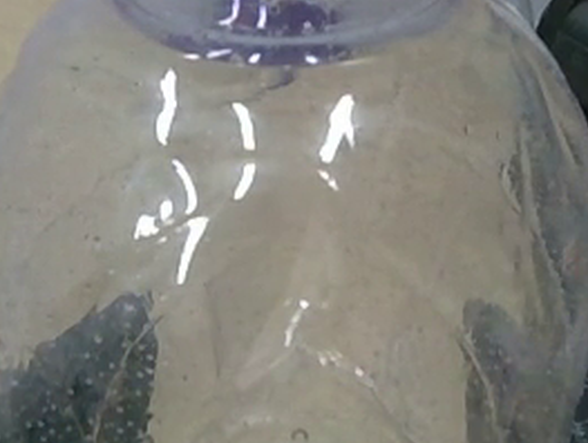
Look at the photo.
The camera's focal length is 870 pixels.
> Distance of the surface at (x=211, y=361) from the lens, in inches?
~2.6 in
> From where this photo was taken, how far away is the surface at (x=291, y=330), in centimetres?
~6.5 cm
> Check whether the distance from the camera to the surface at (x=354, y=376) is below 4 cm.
nope
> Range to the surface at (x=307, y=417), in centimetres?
~6.6 cm
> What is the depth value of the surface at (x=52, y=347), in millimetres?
~69 mm
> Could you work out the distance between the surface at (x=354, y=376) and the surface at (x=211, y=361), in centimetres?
~1.1 cm
